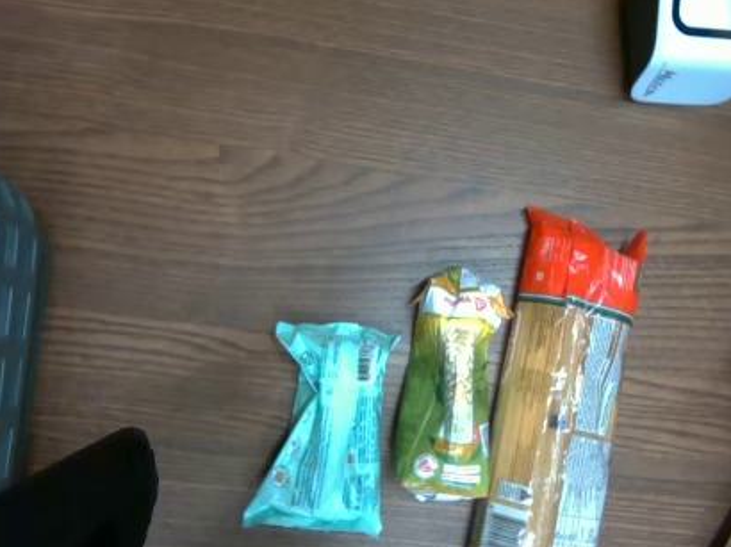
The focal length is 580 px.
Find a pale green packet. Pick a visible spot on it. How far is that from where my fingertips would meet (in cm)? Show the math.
Where the fingertips would meet: at (444, 463), depth ≈ 9.5 cm
Pale green packet: at (318, 494), depth ≈ 33.9 cm
Ahead = object depth - fingertip depth = 33.9 - 9.5 = 24.4 cm
Right of the fingertips ≈ -7.6 cm
Down from the fingertips ≈ 10.5 cm
Straight-line distance = sqrt(ahead^2 + right^2 + down^2) = sqrt(24.4^2 + (-7.6)^2 + 10.5^2) = 27.6 cm
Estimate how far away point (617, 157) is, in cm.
45.1
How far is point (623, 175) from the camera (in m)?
0.449
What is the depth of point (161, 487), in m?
0.357
